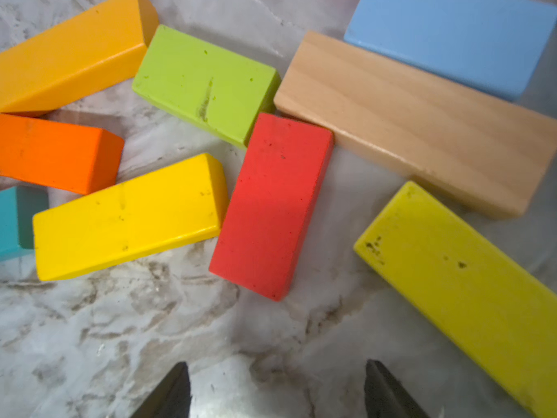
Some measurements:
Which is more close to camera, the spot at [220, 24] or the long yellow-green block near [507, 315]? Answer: The long yellow-green block near [507, 315]
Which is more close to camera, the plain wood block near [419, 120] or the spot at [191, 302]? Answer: The plain wood block near [419, 120]
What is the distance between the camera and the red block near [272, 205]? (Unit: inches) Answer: 3.9in
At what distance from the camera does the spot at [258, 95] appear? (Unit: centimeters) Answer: 10.7cm
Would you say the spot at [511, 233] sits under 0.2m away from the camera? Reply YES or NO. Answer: YES
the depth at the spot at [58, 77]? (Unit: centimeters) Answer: 13.5cm
